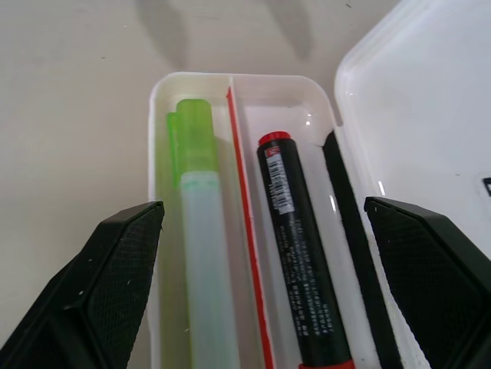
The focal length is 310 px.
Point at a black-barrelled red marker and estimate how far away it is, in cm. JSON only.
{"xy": [291, 243], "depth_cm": 12.0}
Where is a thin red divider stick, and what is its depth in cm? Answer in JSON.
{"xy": [250, 240], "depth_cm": 12.5}
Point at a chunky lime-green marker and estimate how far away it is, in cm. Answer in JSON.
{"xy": [201, 250], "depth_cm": 10.8}
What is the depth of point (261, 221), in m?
0.137
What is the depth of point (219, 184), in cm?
11.8
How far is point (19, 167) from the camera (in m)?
0.129
